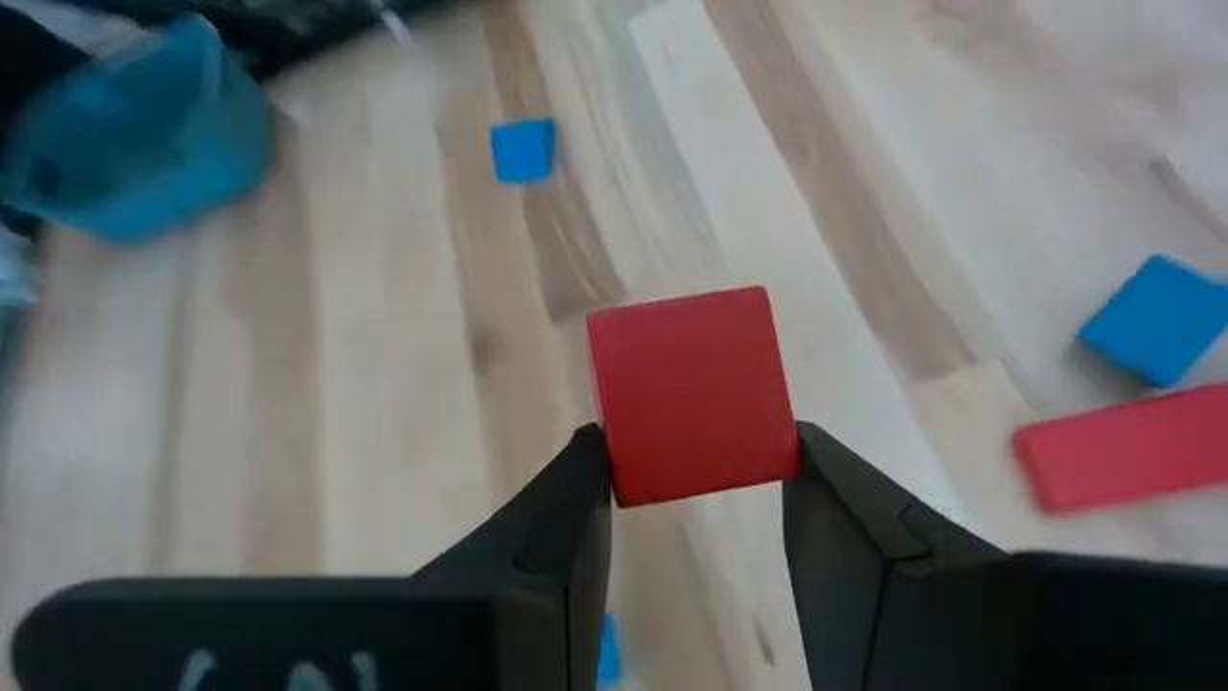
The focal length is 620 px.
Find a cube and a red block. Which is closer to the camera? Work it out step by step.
Cube: at (1157, 325), depth ~ 20.5 cm
Red block: at (687, 373), depth ~ 9.6 cm
Comparison: 9.6 < 20.5
Answer: red block
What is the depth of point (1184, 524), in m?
0.20
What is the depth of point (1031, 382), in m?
0.23
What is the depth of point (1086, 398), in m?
0.22
